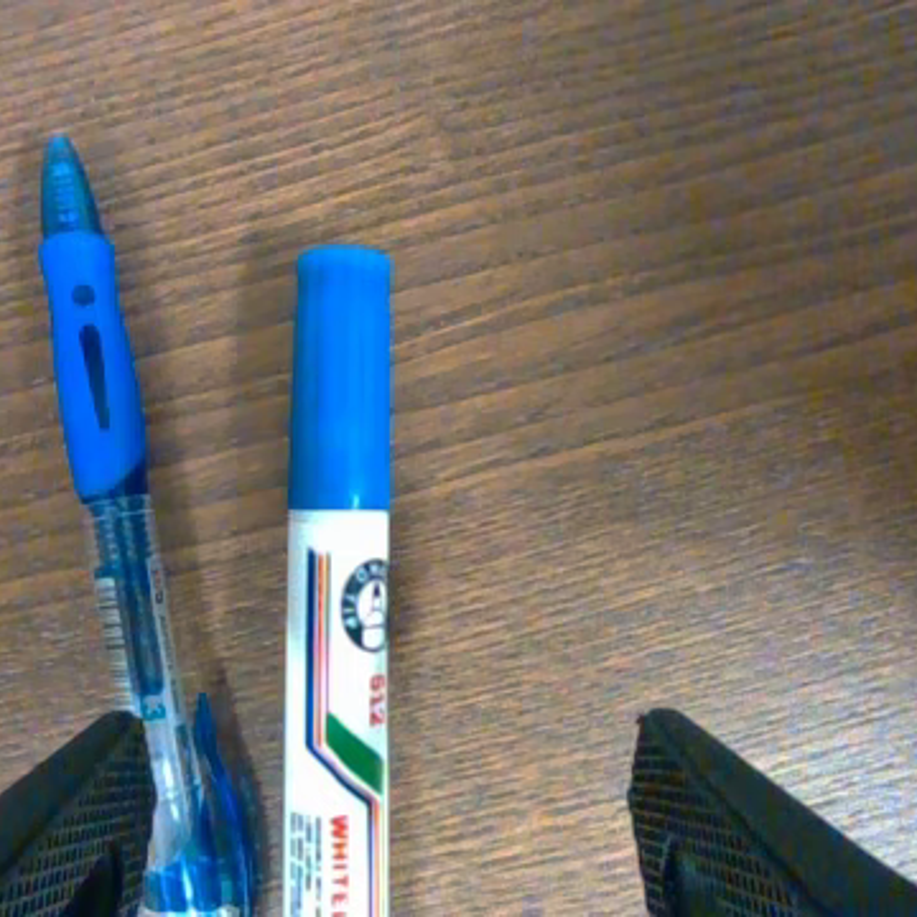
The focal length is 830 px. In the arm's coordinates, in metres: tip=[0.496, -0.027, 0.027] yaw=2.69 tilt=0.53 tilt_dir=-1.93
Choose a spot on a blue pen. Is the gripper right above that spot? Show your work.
Blue pen: at (199, 864)
Where the gripper would land: (408, 689)
Offset right in the picture ≈ -0.030 m
Offset up in the picture ≈ -0.025 m
Picture right, in the arm's axes = (cos(yaw), sin(yaw)) = (cos(2.69), sin(2.69)) = (-0.900, 0.436)
Picture up, in the arm's axes = (-sin(yaw), cos(yaw)) = (-0.436, -0.900)
Move = offset right · picture right + offset up · picture up = -0.030 · (-0.900, 0.436) + (-0.025) · (-0.436, -0.900) = (0.038, 0.009) m
Target = tip + move = (0.496, -0.027) + (0.038, 0.009) = (0.534, -0.018) m
Length of the move = √(0.038² + 0.009²) = 0.039 m
Lined up (within 0.02 m)? 0.039 ≥ 0.02, so no
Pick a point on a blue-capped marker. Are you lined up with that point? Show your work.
Blue-capped marker: at (334, 826)
Where the gripper would land: (408, 689)
Offset right in the picture ≈ -0.010 m
Offset up in the picture ≈ -0.016 m
Picture right, in the arm's axes = (cos(yaw), sin(yaw)) = (cos(2.69), sin(2.69)) = (-0.900, 0.436)
Picture up, in the arm's axes = (-sin(yaw), cos(yaw)) = (-0.436, -0.900)
Move = offset right · picture right + offset up · picture up = -0.010 · (-0.900, 0.436) + (-0.016) · (-0.436, -0.900) = (0.016, 0.010) m
Target = tip + move = (0.496, -0.027) + (0.016, 0.010) = (0.512, -0.017) m
Length of the move = √(0.016² + 0.010²) = 0.019 m
Lined up (within 0.02 m)? 0.019 < 0.02, so yes
